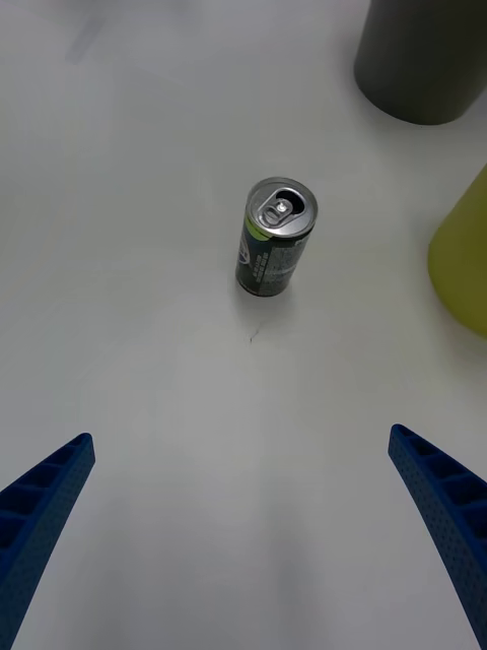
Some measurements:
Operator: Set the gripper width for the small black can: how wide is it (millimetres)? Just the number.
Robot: 47
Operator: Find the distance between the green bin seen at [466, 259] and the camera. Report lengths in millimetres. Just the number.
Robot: 339
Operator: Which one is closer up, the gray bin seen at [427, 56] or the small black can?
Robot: small black can
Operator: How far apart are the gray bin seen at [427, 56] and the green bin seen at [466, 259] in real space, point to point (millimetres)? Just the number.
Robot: 226
